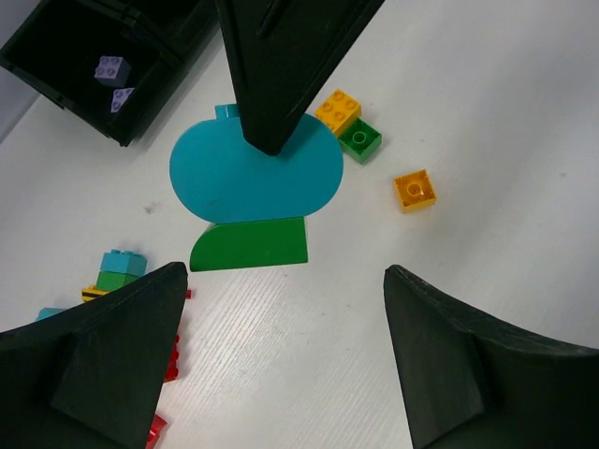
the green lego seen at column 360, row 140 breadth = 0.034 metres
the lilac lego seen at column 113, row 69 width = 0.036 metres
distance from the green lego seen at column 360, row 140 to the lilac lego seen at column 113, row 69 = 0.321 metres
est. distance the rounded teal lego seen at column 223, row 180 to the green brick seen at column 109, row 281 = 0.296 metres
